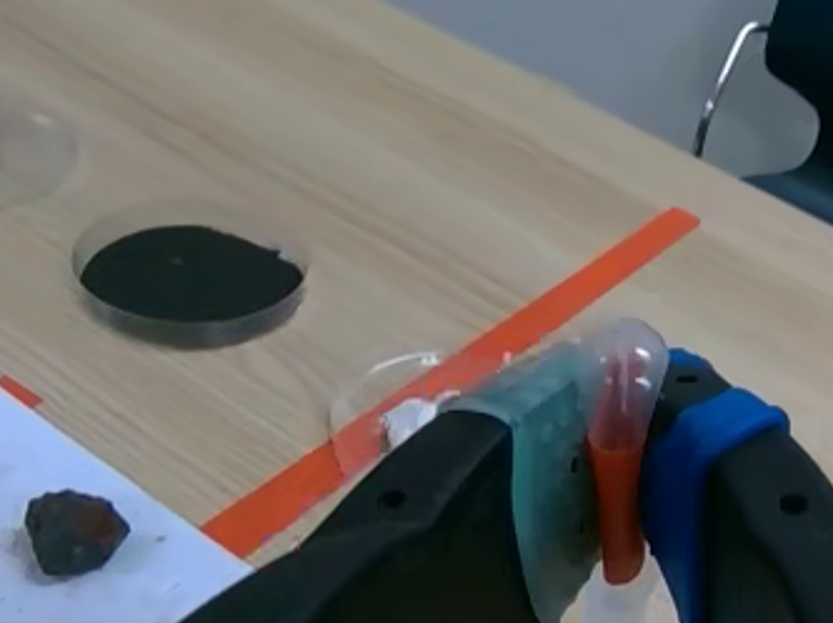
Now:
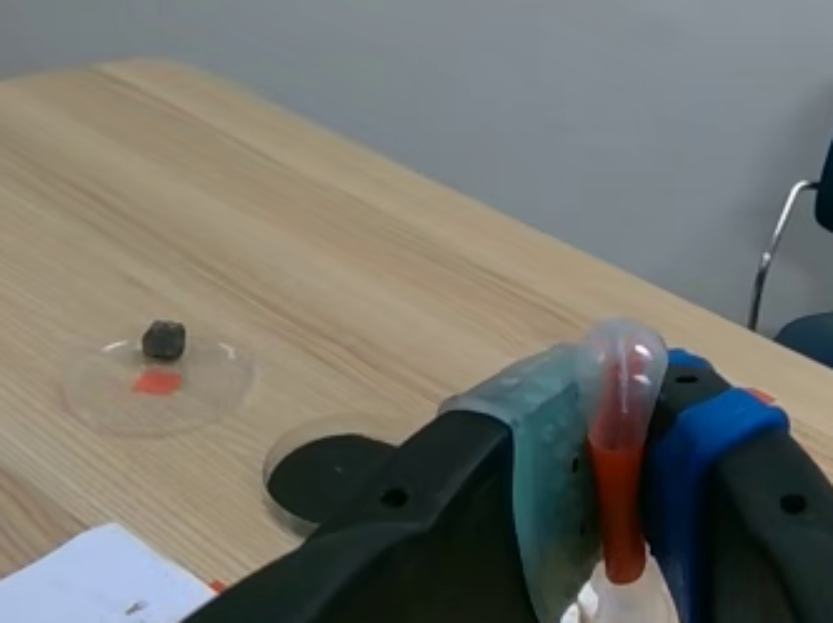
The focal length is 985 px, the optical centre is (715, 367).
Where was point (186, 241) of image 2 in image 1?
[11, 8]
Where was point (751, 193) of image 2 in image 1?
[697, 40]
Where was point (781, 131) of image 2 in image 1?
out of view
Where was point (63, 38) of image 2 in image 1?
out of view
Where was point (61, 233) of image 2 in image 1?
out of view
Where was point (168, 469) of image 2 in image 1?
out of view
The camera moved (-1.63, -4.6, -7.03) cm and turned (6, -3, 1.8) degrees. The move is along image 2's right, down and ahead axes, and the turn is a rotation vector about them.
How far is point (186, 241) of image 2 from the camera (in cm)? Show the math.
Match in image 1: (11, 8)
Lens distortion: too large to triangulate
Depth ≈ 64.5 cm
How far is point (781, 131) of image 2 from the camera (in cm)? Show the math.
Match in image 1: out of view, so can't triangulate
Depth ≈ 129.1 cm
